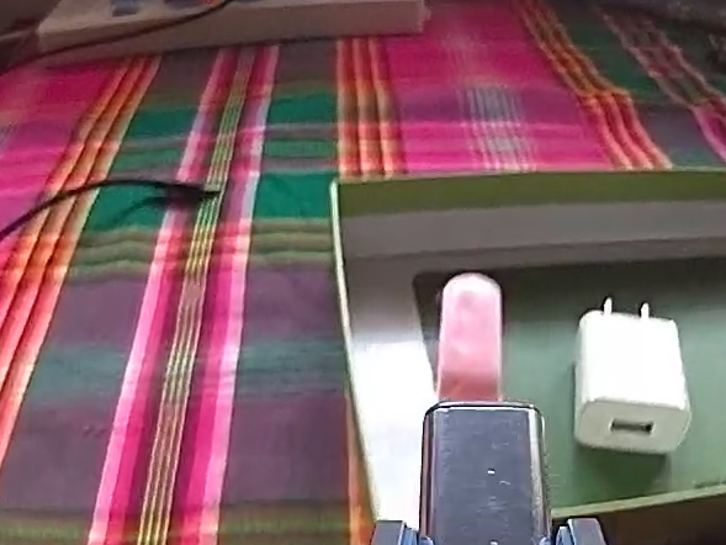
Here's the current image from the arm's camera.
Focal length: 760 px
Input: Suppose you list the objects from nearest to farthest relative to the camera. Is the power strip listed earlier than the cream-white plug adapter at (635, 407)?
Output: No.
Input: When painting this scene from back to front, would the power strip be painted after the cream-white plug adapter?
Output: No.
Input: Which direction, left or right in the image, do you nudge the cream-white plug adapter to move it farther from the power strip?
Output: Right.
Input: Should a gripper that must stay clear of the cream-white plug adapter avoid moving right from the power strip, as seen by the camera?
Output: Yes.
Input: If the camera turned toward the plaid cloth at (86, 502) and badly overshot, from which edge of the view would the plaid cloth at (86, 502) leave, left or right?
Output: Right.
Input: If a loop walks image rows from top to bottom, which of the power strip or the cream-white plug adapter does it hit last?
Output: The cream-white plug adapter.
